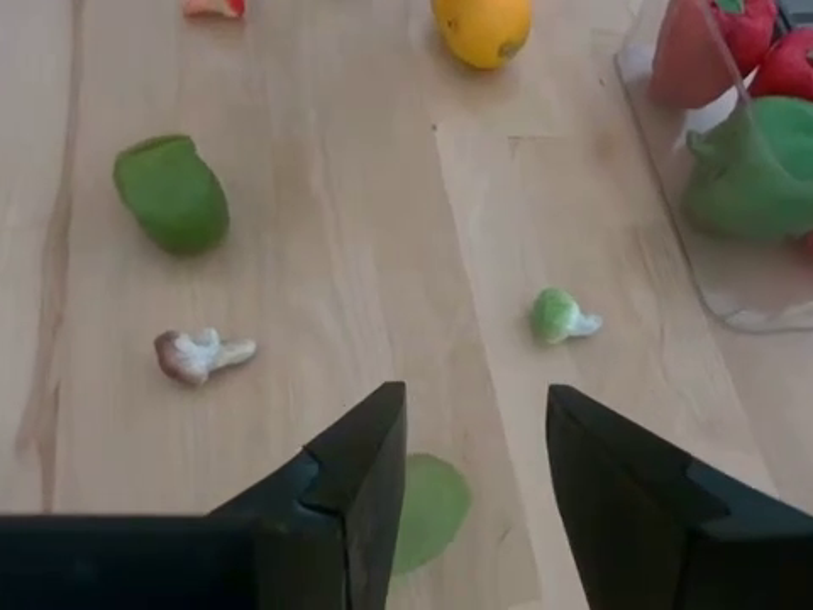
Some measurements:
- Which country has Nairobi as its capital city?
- Nairobi is the capital city of Kenya.
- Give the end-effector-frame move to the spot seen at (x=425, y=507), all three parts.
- left 1.3 cm; down 8.4 cm; forward 6.8 cm
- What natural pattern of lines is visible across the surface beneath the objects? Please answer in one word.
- Grain
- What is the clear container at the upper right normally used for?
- It is normally used for holding or storing items.
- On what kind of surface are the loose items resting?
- The loose items are resting on a light-coloured wooden surface.
